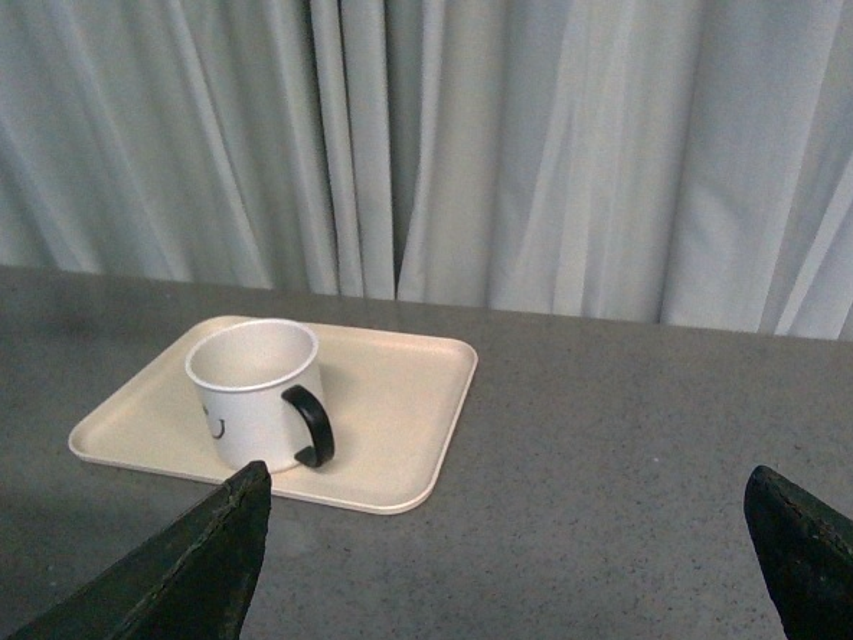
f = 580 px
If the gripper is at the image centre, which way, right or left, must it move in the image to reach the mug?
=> left
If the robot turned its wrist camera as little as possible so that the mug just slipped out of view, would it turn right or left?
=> right
